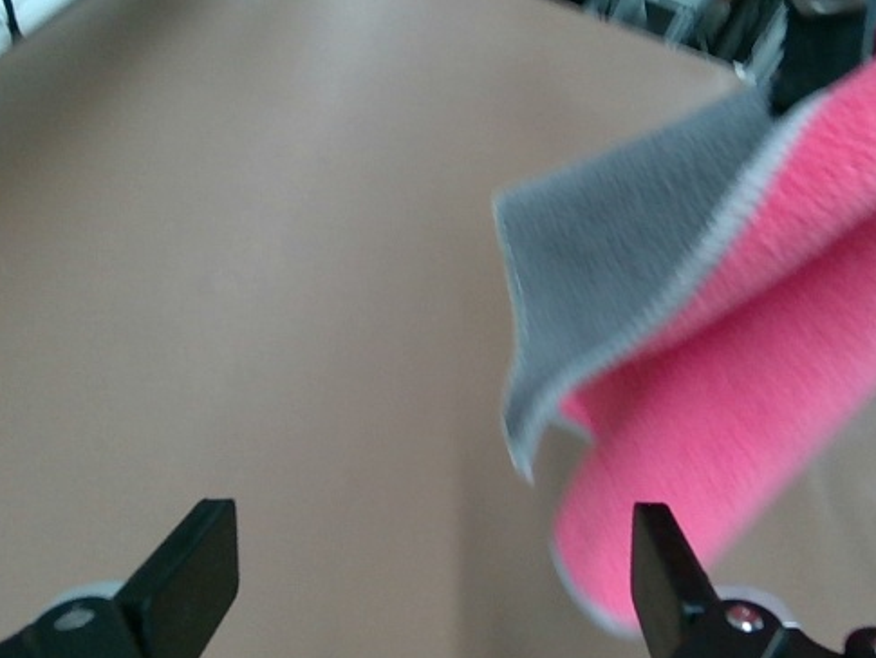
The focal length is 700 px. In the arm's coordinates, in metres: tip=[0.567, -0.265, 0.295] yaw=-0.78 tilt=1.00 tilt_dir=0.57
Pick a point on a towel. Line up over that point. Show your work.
Towel: pixel (763, 355)
Spot straight below the gripper: below the image
Offset right in the image ~ 0.119 m
Offset up in the image ~ 0.081 m
Image right, in the arm's axes = (cos(yaw), sin(yaw)) = (cos(-0.78), sin(-0.78)) = (0.711, -0.703)
Image up, in the arm's axes = (-sin(yaw), cos(yaw)) = (0.703, 0.711)
Move = offset right * image right + offset up * image up = 0.119 * (0.711, -0.703) + 0.081 * (0.703, 0.711) = (0.142, -0.026) m
Target = tip + move = (0.567, -0.265) + (0.142, -0.026) = (0.709, -0.291) m
Distance to move = sqrt(0.142**2 + (-0.026)**2) = 0.144 m
Already lined up (within 0.02 m)? 0.144 >= 0.02, so no
